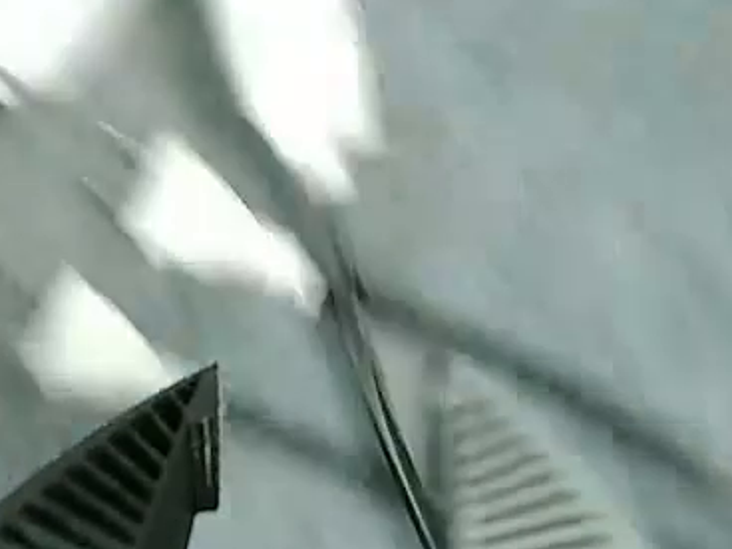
> how far away is the spot at (249, 249) from the camera in this shot
19.6 centimeters
> Tell me if the spot at (637, 88) is beyond 40 centimeters from the camera. Yes or no?
no
> How far is it from the spot at (711, 392) over to the spot at (249, 249)?
9.7 centimeters
